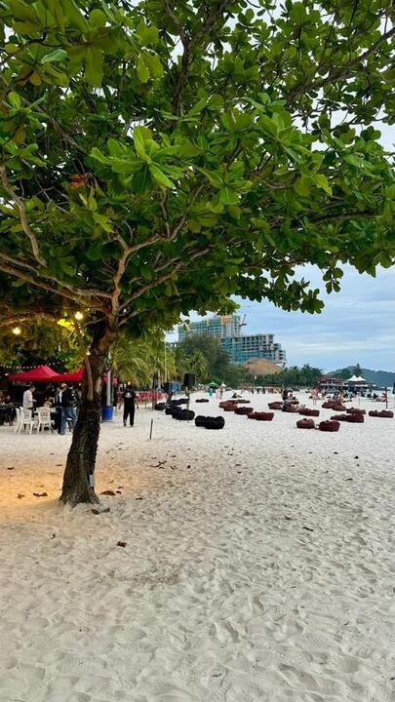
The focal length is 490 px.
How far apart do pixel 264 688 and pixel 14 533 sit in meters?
4.42

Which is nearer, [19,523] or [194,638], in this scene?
[194,638]

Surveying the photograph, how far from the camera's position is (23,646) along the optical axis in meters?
3.65

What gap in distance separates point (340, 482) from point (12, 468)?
24.0 ft

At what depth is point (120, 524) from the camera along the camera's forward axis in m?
6.97

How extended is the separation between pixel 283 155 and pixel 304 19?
3859 mm

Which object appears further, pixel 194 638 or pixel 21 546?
pixel 21 546

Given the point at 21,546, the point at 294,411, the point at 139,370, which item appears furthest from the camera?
the point at 139,370

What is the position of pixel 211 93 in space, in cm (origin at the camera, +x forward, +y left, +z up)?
(681, -19, 360)

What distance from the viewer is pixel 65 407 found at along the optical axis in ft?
61.2

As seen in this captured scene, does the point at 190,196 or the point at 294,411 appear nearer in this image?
the point at 190,196

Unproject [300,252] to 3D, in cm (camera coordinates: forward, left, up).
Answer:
(678, -144, 138)

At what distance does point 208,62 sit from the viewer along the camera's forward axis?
22.9 feet

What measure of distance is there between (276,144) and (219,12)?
3711 millimetres

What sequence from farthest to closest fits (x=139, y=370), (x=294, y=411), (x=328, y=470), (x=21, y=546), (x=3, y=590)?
(x=139, y=370), (x=294, y=411), (x=328, y=470), (x=21, y=546), (x=3, y=590)

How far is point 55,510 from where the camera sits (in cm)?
756

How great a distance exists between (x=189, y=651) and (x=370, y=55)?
6582 millimetres

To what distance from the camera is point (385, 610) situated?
4285mm

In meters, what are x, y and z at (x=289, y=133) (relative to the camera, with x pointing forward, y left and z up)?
(3.04, -0.57, 1.36)

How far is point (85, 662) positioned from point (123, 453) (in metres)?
10.5

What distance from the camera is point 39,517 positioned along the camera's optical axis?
725 cm

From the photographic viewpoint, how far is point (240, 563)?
217 inches

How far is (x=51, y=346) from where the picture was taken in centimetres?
1259
